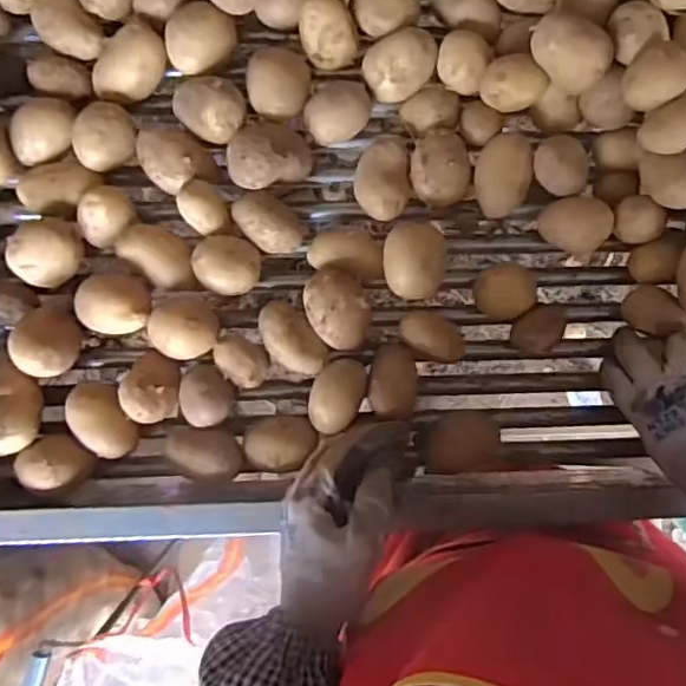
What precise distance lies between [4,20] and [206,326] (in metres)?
0.315

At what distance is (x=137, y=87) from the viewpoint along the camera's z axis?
0.565 metres

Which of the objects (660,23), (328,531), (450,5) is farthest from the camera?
(450,5)

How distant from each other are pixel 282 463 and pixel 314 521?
0.339 feet

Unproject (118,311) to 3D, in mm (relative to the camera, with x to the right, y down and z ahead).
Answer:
(-170, -25, 538)

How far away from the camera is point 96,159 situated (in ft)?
1.838

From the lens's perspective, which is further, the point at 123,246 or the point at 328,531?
the point at 123,246

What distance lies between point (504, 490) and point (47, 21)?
0.531 metres

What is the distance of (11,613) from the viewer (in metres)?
0.978

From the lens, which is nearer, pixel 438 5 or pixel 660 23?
pixel 660 23

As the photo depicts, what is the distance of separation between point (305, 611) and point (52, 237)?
13.45 inches

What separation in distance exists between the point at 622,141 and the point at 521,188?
3.78 inches

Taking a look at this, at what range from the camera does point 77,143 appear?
1.821ft

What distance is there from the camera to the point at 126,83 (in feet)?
1.832

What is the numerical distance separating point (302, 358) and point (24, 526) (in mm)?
240

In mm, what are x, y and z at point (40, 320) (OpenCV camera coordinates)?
(-230, -18, 549)

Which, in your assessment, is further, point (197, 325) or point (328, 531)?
point (197, 325)

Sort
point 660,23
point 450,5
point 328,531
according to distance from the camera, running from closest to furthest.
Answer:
point 328,531 → point 660,23 → point 450,5

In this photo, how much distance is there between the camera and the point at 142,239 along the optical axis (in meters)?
0.549

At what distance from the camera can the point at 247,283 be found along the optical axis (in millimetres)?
551

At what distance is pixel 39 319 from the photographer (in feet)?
1.801

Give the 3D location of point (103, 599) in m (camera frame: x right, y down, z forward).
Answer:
(-0.411, 0.449, 1.228)

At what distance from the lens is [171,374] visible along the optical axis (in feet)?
1.809
